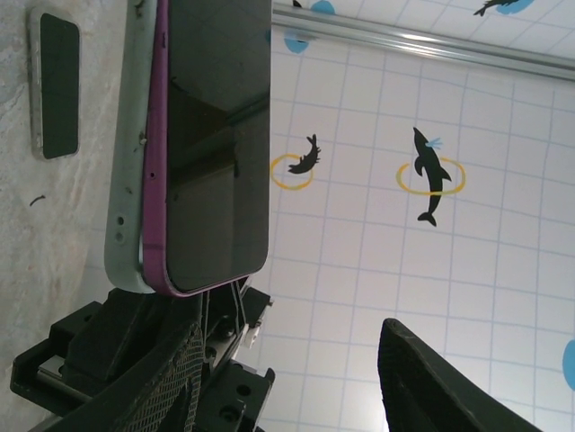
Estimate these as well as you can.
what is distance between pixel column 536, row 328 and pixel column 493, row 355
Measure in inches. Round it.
Around 4 in.

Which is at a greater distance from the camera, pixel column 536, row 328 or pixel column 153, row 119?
Pixel column 536, row 328, by depth.

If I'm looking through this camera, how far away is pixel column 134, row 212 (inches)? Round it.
4 in, roughly.

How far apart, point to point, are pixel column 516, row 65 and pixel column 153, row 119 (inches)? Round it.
approx 32 in

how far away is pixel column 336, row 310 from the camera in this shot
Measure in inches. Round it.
Somewhere near 25 in.

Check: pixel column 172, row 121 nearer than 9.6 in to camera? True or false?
true

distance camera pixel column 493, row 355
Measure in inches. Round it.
Depth: 25 in.

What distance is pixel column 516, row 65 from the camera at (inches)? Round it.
Estimated at 27 in.

